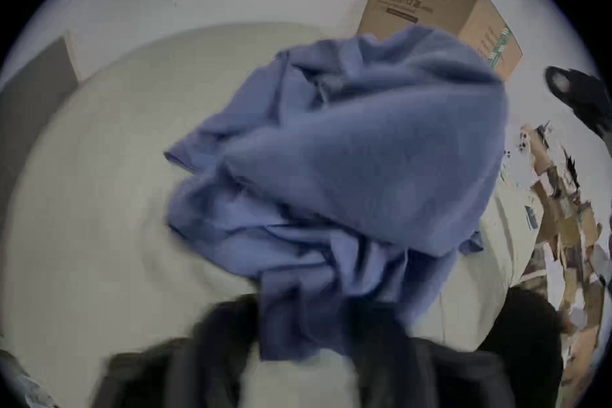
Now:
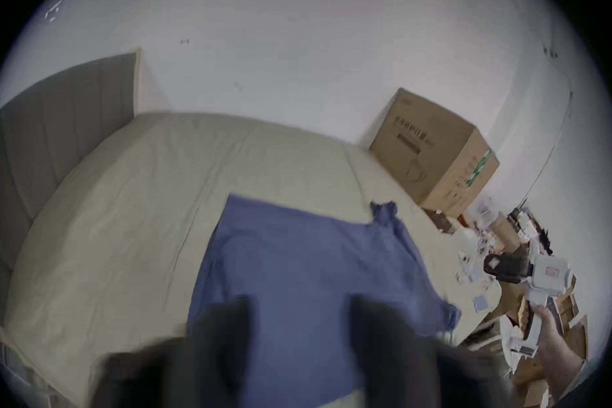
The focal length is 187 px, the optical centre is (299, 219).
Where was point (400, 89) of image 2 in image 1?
out of view
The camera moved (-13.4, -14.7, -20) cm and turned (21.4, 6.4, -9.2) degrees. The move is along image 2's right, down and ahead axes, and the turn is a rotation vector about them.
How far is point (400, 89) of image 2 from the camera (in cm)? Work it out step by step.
Match in image 1: out of view, so can't triangulate
Depth by eye ≈ 90.2 cm
